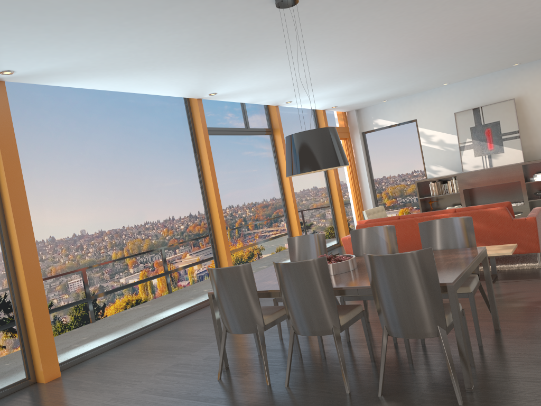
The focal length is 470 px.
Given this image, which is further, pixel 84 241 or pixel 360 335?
pixel 84 241

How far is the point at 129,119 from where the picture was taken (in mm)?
6400

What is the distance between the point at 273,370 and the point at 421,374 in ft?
4.08

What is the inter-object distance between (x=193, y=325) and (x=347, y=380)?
3.10 meters

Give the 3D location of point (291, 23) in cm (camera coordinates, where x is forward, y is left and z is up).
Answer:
(477, -21, 178)

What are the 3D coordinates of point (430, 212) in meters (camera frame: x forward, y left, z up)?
(6.32, -2.15, -0.19)

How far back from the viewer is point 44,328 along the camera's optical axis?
4.86m

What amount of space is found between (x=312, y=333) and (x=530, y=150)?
27.3 ft

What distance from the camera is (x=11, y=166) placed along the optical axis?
483 centimetres

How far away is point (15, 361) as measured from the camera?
477cm

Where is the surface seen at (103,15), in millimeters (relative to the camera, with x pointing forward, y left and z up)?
(3779, 1349, 1482)

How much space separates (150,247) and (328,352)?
125 inches

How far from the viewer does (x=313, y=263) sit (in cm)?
337

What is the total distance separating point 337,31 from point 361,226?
9.15 ft

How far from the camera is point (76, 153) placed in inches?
224

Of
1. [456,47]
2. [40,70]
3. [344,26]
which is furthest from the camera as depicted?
[456,47]

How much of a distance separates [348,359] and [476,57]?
252 inches

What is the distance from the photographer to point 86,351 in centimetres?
541

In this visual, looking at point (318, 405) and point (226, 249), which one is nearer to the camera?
point (318, 405)

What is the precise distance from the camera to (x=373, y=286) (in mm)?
3170

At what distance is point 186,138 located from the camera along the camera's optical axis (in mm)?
7250

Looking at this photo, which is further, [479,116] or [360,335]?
[479,116]

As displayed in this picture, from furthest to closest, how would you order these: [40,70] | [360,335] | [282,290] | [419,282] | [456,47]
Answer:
[456,47] → [40,70] → [360,335] → [282,290] → [419,282]
